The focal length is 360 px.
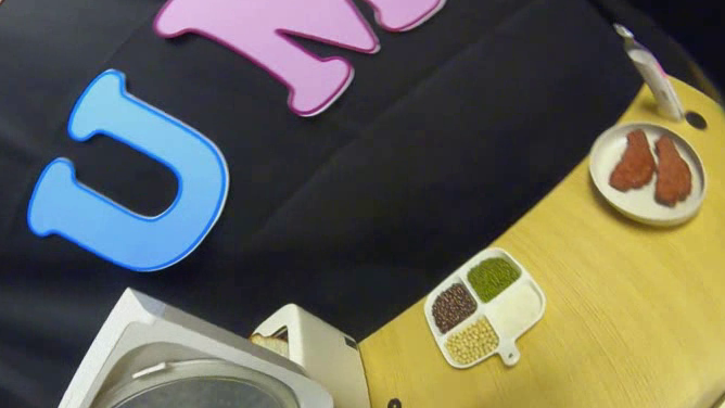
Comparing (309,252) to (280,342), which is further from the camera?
(309,252)

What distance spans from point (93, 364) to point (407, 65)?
0.541 metres

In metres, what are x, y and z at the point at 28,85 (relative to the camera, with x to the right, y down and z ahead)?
(-0.481, -0.273, 0.340)

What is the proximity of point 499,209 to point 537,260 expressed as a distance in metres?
0.173

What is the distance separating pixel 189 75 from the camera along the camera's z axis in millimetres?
419

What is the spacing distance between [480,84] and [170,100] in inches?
18.34

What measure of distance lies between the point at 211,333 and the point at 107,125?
40.9cm

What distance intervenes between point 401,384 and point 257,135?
45.6 cm

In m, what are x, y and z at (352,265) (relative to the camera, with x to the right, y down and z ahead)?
(-0.016, 0.114, 0.575)

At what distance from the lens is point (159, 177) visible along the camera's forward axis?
44.9 cm

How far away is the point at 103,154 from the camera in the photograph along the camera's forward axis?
410mm

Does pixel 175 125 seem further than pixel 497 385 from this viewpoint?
Yes

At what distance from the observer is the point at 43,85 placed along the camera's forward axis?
0.354 meters

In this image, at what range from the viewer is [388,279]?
0.602m

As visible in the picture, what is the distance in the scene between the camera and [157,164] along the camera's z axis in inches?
17.47

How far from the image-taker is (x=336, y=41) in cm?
45.3

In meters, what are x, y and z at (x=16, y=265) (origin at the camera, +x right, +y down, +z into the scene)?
(-0.566, 0.078, 0.363)

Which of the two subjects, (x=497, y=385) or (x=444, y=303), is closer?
(x=497, y=385)

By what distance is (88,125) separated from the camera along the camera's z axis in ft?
1.275

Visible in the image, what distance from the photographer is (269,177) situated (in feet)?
1.625

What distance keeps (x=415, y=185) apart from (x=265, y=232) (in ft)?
0.818
